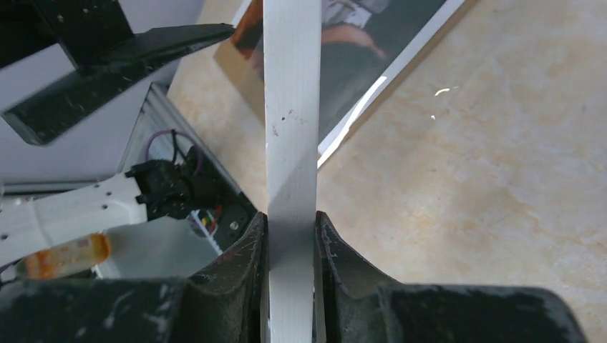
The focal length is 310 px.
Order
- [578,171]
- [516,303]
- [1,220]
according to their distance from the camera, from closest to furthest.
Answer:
[516,303] → [578,171] → [1,220]

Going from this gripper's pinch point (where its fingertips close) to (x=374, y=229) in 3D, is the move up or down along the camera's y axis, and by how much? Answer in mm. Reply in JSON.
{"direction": "down", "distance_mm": 52}

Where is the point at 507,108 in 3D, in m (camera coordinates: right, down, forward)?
(0.210, -0.067, 0.315)

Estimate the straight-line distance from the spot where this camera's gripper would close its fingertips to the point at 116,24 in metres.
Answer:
0.172

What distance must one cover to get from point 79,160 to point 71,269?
10.37 inches

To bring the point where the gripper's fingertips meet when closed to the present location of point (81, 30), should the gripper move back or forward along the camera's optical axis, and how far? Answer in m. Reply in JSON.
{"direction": "forward", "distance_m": 0.029}

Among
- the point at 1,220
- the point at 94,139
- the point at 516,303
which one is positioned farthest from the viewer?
the point at 94,139

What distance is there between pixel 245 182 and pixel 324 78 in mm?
221

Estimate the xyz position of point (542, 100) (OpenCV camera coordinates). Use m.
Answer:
(0.233, -0.072, 0.298)

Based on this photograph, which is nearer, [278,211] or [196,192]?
[278,211]

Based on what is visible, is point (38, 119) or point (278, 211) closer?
point (278, 211)

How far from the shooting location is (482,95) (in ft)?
1.073

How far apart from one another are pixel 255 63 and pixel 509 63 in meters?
0.354

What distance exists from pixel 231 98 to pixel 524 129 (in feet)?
1.414

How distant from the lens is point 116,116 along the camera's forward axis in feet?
2.253

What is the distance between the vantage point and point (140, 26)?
0.593 meters

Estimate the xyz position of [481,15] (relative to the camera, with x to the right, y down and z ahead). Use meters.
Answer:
(0.189, -0.168, 0.325)

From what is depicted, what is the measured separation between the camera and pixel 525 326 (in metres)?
0.031

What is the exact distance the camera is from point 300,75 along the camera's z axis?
0.110 meters

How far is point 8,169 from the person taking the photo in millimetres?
610

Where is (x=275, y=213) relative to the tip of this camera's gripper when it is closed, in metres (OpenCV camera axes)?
(-0.007, -0.005, -0.028)

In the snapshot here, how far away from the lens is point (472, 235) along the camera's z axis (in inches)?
13.27

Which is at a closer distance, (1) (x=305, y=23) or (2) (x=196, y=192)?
(1) (x=305, y=23)

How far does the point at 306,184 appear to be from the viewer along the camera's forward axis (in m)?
0.118

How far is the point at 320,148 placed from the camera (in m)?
0.443

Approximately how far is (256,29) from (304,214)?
0.464 meters

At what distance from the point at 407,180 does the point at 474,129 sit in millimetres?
92
